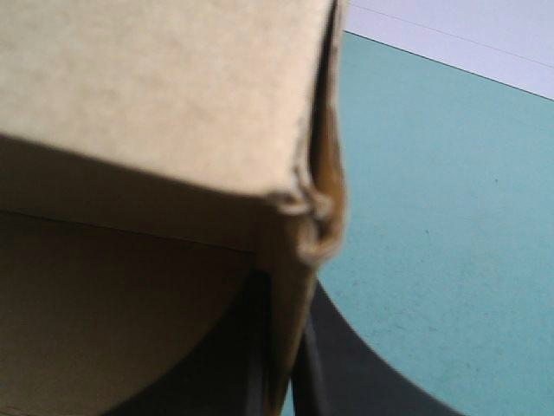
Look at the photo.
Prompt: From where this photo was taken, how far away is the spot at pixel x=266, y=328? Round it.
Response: 9 centimeters.

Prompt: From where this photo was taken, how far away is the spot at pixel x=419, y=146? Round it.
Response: 36 centimeters.

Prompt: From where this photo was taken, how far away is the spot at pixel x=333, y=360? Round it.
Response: 8 centimeters.

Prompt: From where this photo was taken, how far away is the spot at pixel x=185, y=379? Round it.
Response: 7 centimeters.

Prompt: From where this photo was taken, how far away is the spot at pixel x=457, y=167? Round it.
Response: 35 centimeters.

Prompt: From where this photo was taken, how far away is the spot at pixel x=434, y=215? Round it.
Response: 31 centimeters.

